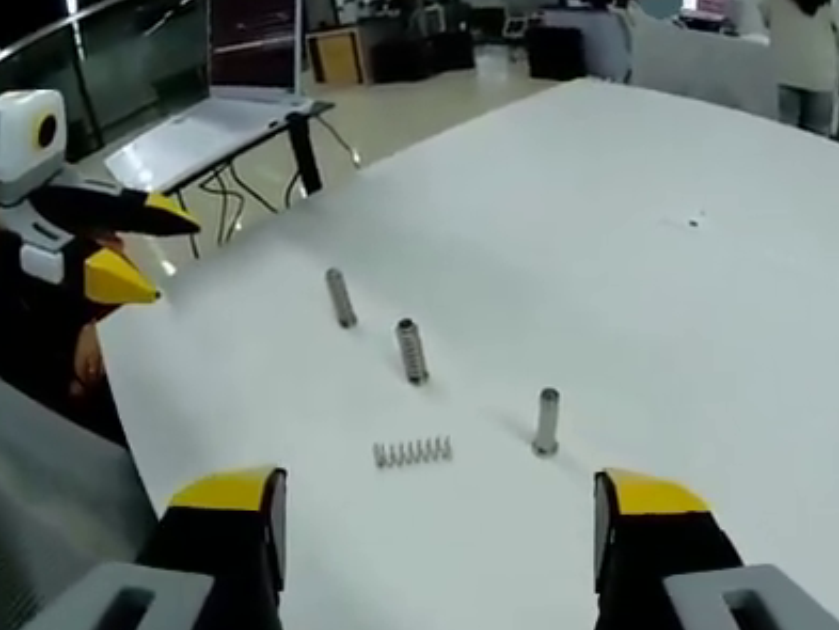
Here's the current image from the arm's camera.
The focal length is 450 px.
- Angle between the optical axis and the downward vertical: 50 degrees
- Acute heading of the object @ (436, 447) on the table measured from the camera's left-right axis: 4 degrees
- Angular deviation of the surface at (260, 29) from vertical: 12 degrees
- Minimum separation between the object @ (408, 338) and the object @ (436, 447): 0.050m
